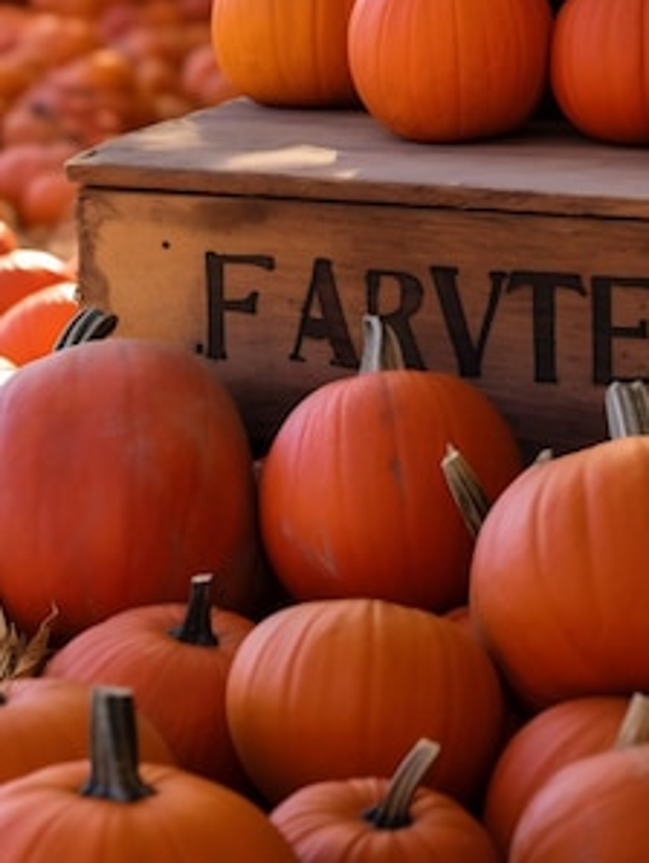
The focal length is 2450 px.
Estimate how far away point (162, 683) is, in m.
2.590
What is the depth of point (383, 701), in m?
2.482
